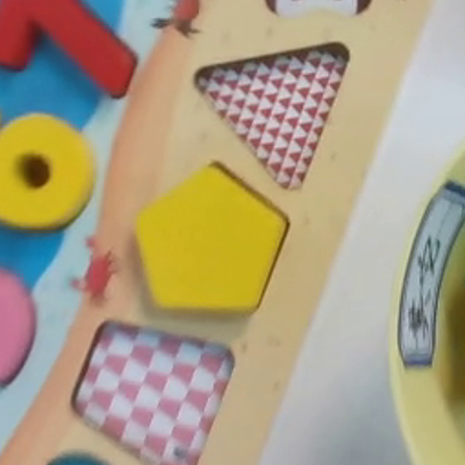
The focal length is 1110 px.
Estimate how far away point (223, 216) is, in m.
0.256
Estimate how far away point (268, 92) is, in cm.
26.5
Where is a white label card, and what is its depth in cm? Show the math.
Position in the image: (434, 276)
Edges: (407, 366), (451, 185)
Apparent span = sqrt((451 - 407)**2 + (366 - 185)**2) = 186 px
Real span ~ 3.6 cm
Depth = focal length * real span / apparent span = 1110 * 3.6 / 186 = 21.5 cm
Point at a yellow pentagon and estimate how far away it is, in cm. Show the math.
Position in the image: (208, 243)
Edges: (178, 312), (231, 176)
Apparent span = sqrt((231 - 178)**2 + (312 - 176)**2) = 146 px
Real span ~ 3.4 cm
Depth = focal length * real span / apparent span = 1110 * 3.4 / 146 = 25.8 cm
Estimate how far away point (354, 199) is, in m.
0.257
